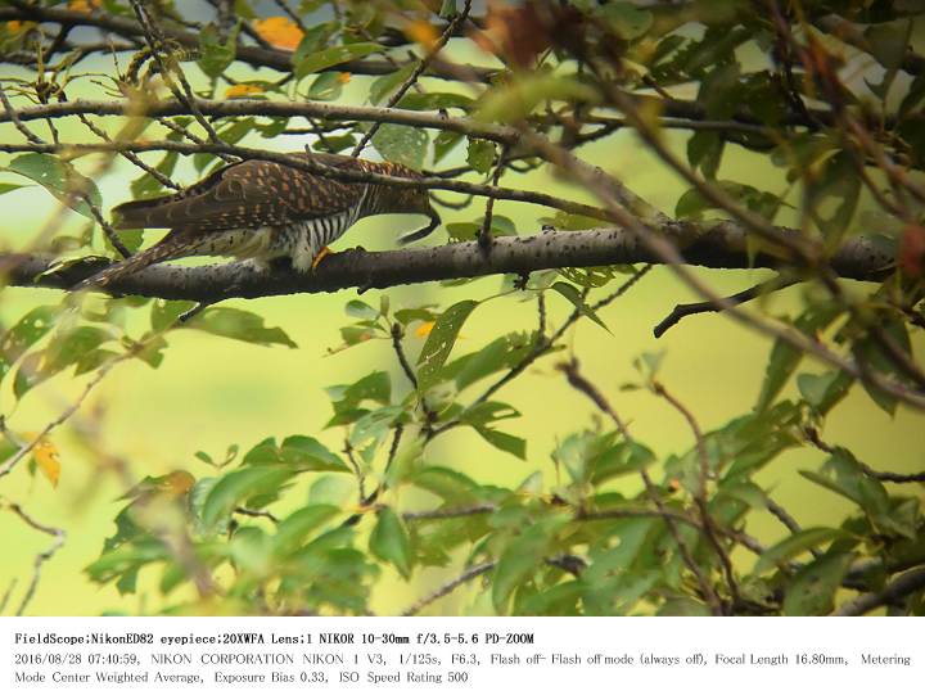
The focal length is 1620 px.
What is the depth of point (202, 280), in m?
1.222
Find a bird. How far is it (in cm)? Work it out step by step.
Position in the image: (265, 215)
Edge pixels: (72, 289), (424, 189)
Span in the image = √((424 - 72)² + (289 - 189)²) = 366 px
Physical span ≈ 31.7 cm
Depth = focal length × physical span / span in the image = 1620 × 31.7 / 366 = 140.3 cm
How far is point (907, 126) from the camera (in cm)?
94.2
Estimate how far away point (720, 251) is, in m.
1.062
